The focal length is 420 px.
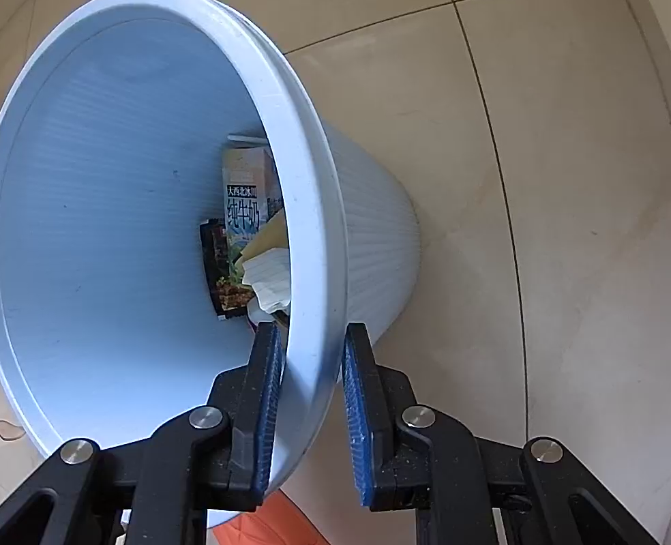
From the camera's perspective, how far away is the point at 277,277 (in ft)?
0.939

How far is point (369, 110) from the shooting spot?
1.150 feet

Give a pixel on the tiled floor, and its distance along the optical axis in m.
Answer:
(516, 100), 0.301 m

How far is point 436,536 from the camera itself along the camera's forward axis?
0.177 feet

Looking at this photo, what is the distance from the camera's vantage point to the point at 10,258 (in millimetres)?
203

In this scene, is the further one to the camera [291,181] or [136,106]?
[136,106]

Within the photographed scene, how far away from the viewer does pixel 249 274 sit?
0.946 feet

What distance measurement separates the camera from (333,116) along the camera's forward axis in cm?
36.4

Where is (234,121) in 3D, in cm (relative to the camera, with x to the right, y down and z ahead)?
(-7.2, -10.7, 28.0)

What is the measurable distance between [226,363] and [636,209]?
13.99 inches

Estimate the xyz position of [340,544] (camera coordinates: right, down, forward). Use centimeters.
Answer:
(1.1, 30.5, 39.8)

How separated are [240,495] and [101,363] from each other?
0.218 metres

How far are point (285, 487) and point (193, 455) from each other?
0.403 meters

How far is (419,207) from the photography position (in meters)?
0.342

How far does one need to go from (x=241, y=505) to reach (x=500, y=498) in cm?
4.9

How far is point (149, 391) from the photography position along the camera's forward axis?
249 mm

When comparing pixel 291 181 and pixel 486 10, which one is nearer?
pixel 291 181

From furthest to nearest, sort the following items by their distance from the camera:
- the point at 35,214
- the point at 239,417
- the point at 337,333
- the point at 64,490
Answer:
1. the point at 35,214
2. the point at 337,333
3. the point at 239,417
4. the point at 64,490
